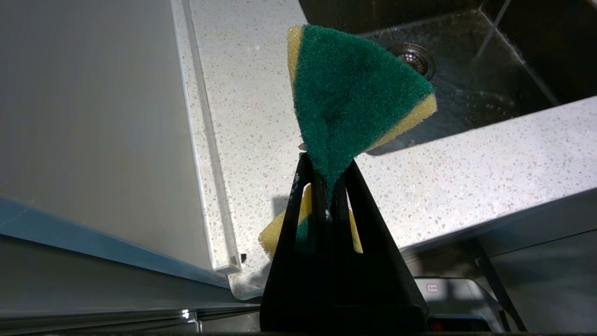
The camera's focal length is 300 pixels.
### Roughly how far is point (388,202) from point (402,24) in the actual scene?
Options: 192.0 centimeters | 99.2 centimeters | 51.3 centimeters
51.3 centimeters

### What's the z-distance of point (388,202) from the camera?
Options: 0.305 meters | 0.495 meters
0.305 meters

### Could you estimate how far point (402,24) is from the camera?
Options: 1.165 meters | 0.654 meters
0.654 meters

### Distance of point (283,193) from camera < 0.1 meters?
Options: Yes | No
No

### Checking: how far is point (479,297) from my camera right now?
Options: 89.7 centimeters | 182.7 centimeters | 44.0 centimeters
89.7 centimeters

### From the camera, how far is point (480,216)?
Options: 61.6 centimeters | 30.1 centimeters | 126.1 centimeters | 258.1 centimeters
30.1 centimeters

